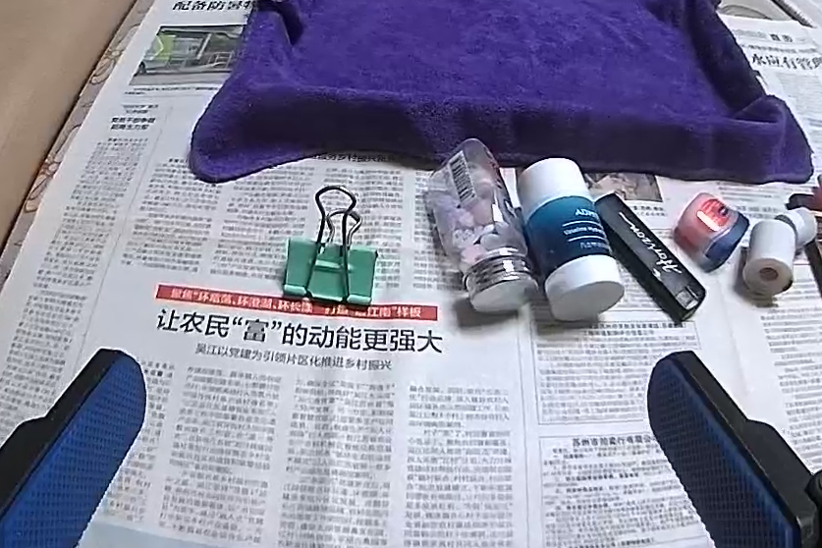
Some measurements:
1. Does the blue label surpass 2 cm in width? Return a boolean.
True
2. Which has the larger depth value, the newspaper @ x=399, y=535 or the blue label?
The blue label
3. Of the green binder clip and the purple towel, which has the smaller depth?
The green binder clip
